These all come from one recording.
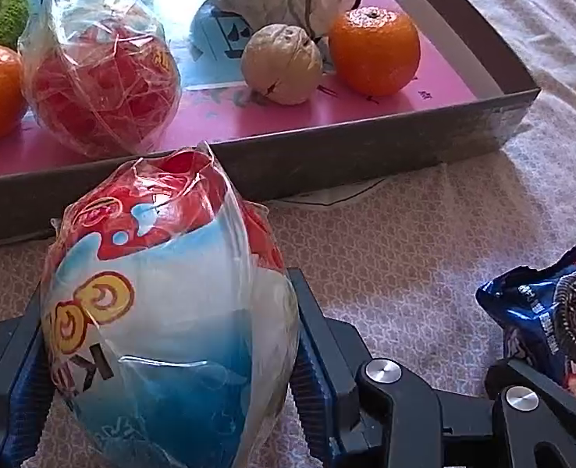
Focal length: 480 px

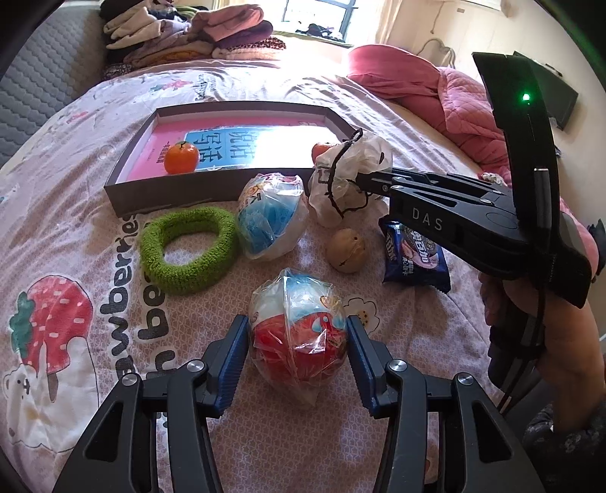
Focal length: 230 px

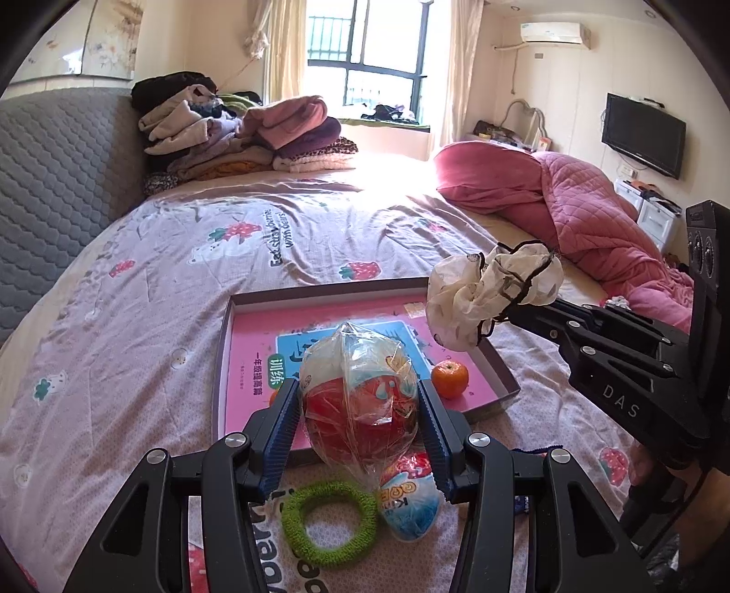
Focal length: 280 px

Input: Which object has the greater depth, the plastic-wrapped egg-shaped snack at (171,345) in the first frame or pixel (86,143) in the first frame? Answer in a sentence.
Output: Pixel (86,143) in the first frame is more distant.
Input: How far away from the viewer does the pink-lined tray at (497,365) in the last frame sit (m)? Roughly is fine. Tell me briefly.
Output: Roughly 0.29 m from the viewpoint.
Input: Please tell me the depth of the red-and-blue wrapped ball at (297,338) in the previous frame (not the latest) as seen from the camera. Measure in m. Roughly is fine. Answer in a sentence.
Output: It's roughly 0.09 m from the lens.
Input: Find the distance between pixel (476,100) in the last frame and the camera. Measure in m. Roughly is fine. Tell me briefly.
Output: 2.31 m from the camera.
